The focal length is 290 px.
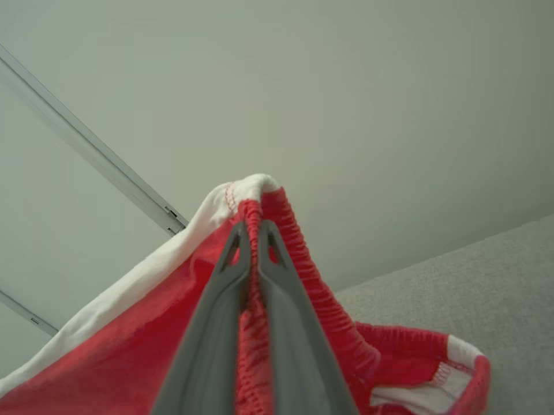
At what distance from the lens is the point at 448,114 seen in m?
0.396

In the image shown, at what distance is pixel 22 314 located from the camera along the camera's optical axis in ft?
3.024

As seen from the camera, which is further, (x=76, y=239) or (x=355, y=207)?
(x=76, y=239)

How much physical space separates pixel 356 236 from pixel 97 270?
25.97 inches

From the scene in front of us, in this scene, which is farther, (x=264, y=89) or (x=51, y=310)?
(x=51, y=310)

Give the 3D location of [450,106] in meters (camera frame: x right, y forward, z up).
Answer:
(0.224, 0.390, 0.131)

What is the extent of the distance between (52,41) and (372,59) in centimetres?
47.1

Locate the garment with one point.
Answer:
[152, 346]

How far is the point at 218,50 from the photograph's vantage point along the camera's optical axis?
1.260 feet

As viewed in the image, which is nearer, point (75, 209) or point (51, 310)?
point (75, 209)

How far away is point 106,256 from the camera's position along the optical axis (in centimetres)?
68.1

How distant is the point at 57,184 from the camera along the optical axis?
1.878 feet

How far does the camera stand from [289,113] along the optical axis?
426 mm

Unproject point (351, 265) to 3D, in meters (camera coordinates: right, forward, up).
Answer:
(0.145, 0.582, -0.115)

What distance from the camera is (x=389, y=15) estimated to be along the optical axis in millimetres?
341

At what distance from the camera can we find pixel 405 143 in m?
0.427

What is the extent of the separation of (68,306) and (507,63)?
1.182m

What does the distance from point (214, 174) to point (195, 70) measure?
176 mm
